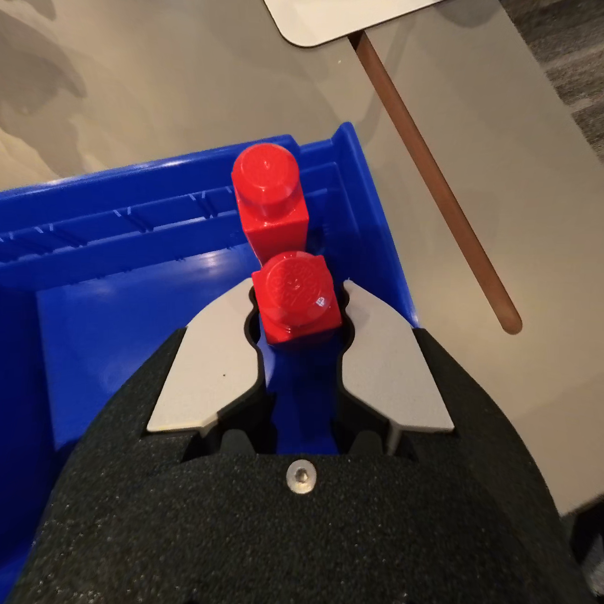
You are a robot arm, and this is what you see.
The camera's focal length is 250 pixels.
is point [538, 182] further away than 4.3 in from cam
Yes.

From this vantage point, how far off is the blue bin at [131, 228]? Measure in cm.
17.6 cm.

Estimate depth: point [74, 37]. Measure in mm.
258 mm.

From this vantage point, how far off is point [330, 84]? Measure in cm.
26.2 cm.

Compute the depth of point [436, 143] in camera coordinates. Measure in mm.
257 mm.

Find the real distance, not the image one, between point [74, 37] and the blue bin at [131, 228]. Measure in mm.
259 mm.

